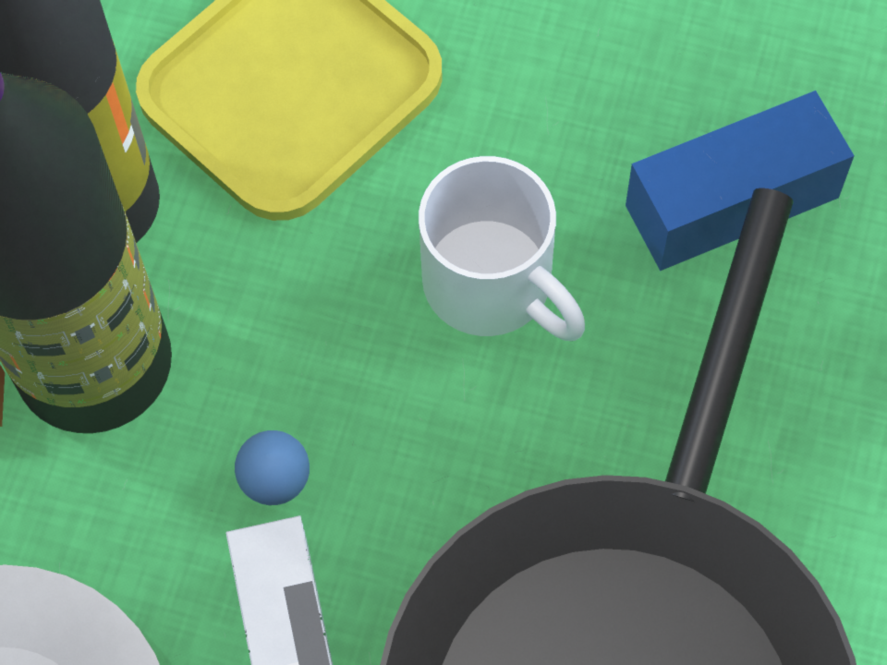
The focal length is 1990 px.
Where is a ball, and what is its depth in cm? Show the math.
Pixel: (272, 467)
Edges: (235, 467), (309, 467)
Size in pixels = 309 − 235 = 74 px
Physical size ≈ 3.9 cm
Distance from the camera = focal length × physical size ÷ size in pixels = 1990 × 3.9 ÷ 74 = 104.9 cm
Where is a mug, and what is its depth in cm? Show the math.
Pixel: (492, 237)
Edges: (466, 160), (510, 330)
Size in pixels = √((510 − 466)² + (330 − 160)²) = 176 px
Physical size ≈ 10.0 cm
Distance from the camera = focal length × physical size ÷ size in pixels = 1990 × 10.0 ÷ 176 = 113.1 cm
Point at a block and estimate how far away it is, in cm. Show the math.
Pixel: (725, 174)
Edges: (634, 222), (843, 136)
Size in pixels = √((843 − 634)² + (222 − 136)²) = 226 px
Physical size ≈ 12.4 cm
Distance from the camera = focal length × physical size ÷ size in pixels = 1990 × 12.4 ÷ 226 = 109.2 cm
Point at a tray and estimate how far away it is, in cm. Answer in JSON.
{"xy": [288, 94], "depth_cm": 116.6}
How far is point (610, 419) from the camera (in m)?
1.09
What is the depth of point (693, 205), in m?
1.08
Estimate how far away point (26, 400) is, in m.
1.07
